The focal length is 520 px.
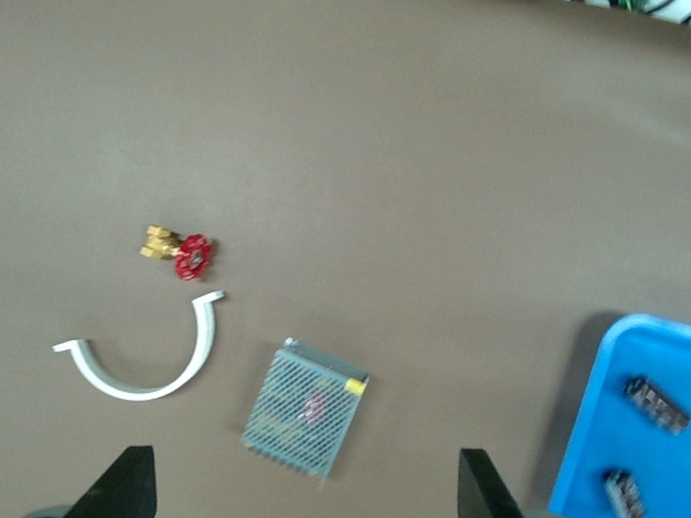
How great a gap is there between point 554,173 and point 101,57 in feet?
1.692

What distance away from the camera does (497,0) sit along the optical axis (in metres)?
0.552

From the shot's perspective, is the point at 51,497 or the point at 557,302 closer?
the point at 557,302

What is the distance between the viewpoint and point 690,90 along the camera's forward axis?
1.768 ft

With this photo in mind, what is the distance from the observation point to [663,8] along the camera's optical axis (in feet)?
1.753

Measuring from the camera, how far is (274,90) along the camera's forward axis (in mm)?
570

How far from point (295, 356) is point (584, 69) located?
0.425 metres

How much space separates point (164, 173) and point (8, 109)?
0.200 meters

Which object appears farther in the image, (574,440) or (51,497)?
(51,497)

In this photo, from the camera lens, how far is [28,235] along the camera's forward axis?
23.33 inches

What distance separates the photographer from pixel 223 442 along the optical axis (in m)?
0.578

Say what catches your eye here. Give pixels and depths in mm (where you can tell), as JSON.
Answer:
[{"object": "red valve", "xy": [188, 255], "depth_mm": 536}, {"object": "grey mesh box", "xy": [304, 407]}, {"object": "white curved clip", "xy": [145, 393], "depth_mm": 563}]

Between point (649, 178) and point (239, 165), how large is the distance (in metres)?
0.436

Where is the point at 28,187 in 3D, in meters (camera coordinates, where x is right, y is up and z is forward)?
(-0.367, 0.082, 0.592)

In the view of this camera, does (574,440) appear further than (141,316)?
No

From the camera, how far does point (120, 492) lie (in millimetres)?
124

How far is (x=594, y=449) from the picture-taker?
0.544 m

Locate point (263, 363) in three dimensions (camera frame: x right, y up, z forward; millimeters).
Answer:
(-92, -118, 574)
